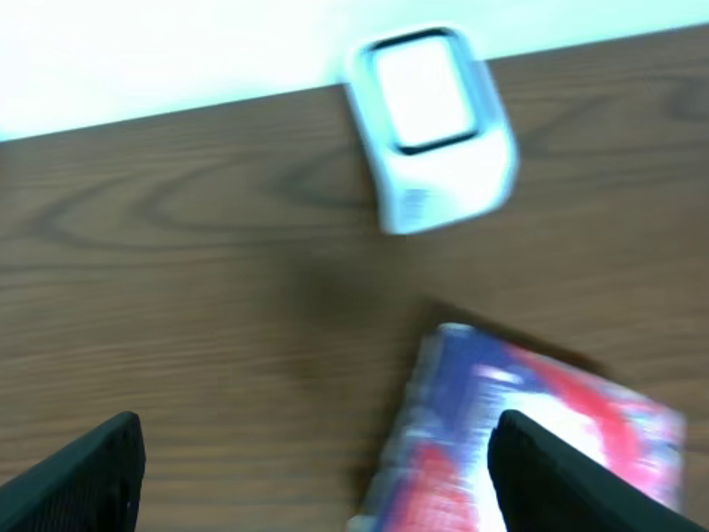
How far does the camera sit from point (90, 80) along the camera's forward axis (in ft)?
1.236

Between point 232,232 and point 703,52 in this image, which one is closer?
point 232,232

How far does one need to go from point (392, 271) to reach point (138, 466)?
10.63 inches

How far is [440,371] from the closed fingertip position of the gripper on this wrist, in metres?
0.177

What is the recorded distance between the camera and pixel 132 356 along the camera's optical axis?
1.041ft

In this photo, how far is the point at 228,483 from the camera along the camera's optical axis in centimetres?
28.3

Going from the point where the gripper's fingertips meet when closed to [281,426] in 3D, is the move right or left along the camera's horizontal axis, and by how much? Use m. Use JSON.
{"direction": "left", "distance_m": 0.038}

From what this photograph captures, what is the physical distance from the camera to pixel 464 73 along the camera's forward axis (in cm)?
32.7

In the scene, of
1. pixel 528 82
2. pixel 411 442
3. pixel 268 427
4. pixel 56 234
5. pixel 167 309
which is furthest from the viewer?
pixel 528 82

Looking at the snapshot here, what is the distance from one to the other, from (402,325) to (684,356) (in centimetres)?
18.1

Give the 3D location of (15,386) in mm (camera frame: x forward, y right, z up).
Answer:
(306, -231, -82)

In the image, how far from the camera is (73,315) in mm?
330

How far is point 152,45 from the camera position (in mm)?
364

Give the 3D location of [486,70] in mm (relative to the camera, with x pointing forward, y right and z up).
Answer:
(444, 119, 177)

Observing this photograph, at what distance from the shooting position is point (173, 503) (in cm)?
27.7

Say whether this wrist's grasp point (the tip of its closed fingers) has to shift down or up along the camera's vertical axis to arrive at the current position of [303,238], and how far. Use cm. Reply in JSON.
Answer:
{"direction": "up", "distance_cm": 5.5}

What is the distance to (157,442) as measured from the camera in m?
0.293

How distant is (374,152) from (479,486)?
0.670 ft

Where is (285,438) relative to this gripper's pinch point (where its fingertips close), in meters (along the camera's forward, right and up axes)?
(0.201, -0.035, -0.073)

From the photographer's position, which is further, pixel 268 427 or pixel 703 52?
pixel 703 52

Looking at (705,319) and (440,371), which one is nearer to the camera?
(440,371)

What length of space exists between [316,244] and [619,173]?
0.245 metres

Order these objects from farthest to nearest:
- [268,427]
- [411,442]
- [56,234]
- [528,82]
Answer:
1. [528,82]
2. [56,234]
3. [268,427]
4. [411,442]

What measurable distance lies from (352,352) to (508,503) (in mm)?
237

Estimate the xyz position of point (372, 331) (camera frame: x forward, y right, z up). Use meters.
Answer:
(0.329, 0.012, -0.045)

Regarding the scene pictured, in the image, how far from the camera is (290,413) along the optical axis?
30.3 centimetres

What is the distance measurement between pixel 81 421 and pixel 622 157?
44.6cm
